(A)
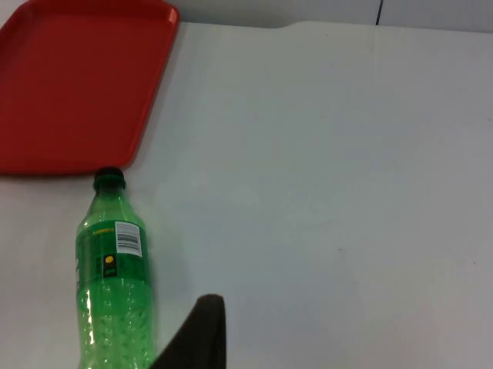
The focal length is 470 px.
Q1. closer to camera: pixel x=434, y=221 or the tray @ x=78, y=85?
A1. pixel x=434, y=221

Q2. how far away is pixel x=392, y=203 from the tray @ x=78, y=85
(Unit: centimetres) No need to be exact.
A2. 42cm

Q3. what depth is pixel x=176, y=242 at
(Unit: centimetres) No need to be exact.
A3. 46cm

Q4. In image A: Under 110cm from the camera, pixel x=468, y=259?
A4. yes

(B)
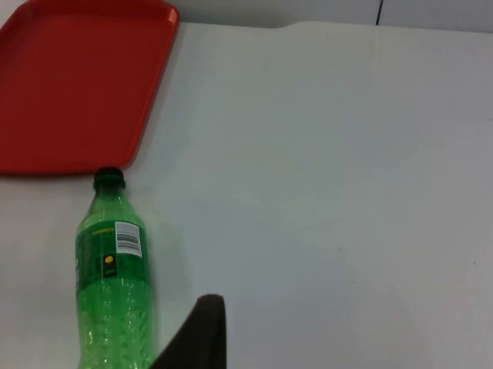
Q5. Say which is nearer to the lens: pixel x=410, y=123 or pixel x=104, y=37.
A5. pixel x=410, y=123

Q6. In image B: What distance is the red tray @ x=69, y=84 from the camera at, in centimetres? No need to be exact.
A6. 62cm

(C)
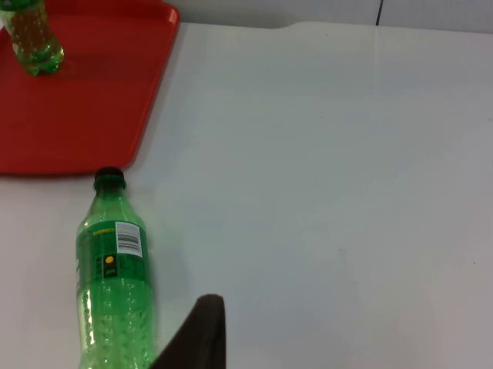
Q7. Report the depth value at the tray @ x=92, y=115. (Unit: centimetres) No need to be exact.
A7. 58cm

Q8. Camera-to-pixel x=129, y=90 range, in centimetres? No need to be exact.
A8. 61cm

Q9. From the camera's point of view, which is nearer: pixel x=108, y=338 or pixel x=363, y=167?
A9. pixel x=108, y=338

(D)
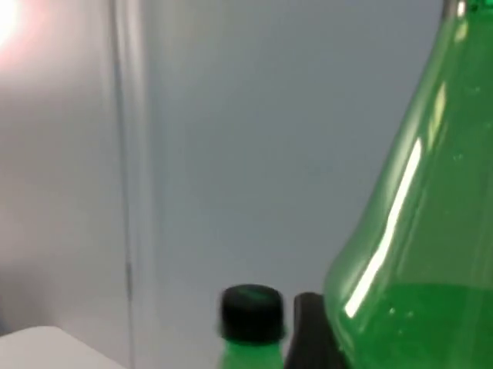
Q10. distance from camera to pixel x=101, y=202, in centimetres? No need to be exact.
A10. 54cm

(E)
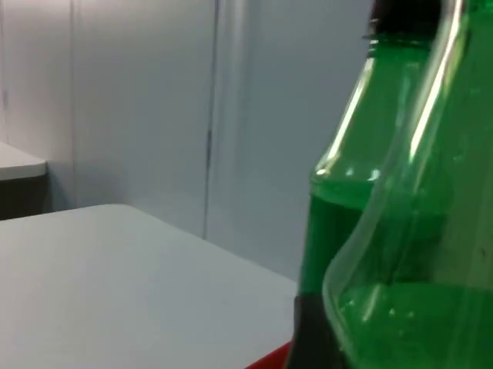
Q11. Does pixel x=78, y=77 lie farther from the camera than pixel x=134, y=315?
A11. yes

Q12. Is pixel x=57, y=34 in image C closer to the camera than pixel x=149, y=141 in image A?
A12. no

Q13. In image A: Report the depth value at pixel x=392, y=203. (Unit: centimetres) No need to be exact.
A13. 49cm

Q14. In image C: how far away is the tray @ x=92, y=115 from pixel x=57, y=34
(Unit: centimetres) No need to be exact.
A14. 20cm

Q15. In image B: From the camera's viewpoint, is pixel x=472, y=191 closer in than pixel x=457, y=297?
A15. no

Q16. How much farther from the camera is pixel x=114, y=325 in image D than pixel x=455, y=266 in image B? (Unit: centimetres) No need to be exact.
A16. 14cm

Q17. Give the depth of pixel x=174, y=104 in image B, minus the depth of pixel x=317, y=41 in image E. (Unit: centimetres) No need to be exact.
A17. 18cm

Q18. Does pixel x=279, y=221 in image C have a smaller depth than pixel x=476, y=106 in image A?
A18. yes

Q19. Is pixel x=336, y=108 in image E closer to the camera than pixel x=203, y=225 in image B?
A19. yes

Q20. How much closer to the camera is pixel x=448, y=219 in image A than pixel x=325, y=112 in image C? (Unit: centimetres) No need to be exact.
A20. 11cm

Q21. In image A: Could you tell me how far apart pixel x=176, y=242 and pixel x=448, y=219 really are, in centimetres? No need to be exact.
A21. 27cm

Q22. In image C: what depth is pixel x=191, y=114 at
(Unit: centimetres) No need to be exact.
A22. 58cm

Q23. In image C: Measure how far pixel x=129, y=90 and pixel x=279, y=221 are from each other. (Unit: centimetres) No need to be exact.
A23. 28cm

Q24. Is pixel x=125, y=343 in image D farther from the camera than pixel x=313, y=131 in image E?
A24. yes

